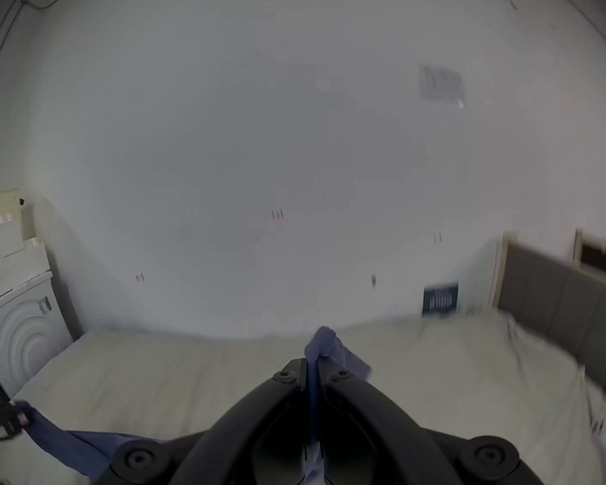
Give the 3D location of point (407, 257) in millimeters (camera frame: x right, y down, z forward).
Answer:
(405, 57, 872)

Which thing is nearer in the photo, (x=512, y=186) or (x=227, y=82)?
(x=227, y=82)

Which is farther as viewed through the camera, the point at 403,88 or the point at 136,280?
the point at 136,280

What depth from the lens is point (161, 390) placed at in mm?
570

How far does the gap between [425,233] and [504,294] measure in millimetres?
457

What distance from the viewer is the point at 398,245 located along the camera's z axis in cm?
86.3

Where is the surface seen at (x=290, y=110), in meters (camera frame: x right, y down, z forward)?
(-0.048, -0.464, 0.771)

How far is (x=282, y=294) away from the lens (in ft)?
2.962

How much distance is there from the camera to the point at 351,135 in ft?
2.580

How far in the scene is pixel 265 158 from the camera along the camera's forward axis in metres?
0.806

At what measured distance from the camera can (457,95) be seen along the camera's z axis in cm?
73.4

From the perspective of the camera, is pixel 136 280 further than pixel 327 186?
Yes

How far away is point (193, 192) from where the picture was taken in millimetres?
830

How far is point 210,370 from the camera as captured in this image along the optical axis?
0.684 meters

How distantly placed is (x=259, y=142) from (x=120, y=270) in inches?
32.84

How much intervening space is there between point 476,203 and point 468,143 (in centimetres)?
25.0

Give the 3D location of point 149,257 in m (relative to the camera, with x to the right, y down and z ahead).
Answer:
(-0.645, 0.055, 0.883)

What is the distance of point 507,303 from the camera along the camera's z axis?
0.733m

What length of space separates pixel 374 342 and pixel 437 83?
1028mm

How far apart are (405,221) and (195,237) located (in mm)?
793

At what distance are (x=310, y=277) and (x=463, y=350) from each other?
60.1 cm
